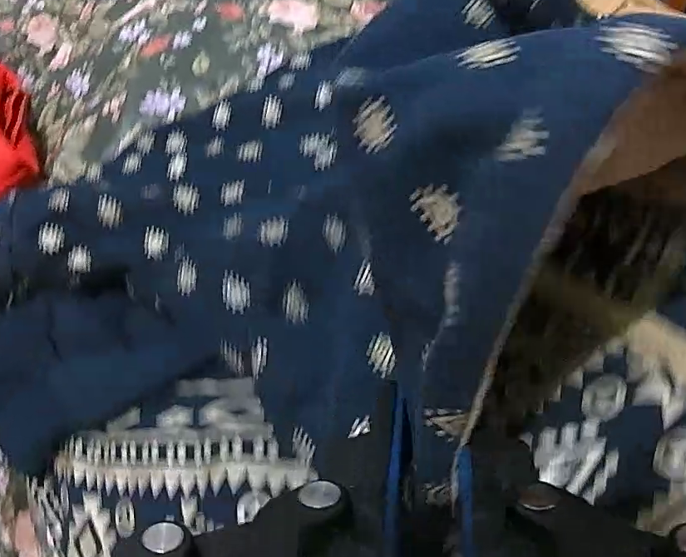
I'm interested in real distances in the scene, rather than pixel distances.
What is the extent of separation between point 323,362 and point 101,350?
0.110 m

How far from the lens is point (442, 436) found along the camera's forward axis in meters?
0.095

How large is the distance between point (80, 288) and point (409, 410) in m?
0.173

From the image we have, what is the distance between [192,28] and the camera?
12.62 inches

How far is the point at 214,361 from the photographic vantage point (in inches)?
7.51

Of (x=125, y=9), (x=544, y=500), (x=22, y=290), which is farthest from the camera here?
(x=125, y=9)

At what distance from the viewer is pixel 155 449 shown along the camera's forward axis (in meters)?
0.168

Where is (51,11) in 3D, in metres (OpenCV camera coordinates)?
(-0.349, -0.295, 0.456)

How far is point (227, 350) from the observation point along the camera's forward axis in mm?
183

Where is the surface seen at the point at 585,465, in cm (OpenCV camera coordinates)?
(5.9, 4.8, 11.1)

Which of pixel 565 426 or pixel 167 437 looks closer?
pixel 565 426

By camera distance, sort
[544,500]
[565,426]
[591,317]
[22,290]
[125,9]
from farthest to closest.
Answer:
1. [125,9]
2. [22,290]
3. [591,317]
4. [565,426]
5. [544,500]

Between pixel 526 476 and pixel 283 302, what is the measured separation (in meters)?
0.113

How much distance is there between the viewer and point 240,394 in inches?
6.93

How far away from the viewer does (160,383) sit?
190mm

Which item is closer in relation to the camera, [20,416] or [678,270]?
[678,270]

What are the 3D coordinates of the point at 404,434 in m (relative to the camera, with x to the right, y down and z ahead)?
(0.012, 0.031, 0.097)

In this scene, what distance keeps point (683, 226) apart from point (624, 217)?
0.024 meters

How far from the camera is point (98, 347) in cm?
20.5

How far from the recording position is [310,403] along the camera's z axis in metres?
0.158

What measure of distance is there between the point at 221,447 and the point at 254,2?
1.028 ft

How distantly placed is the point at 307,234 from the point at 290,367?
49 millimetres
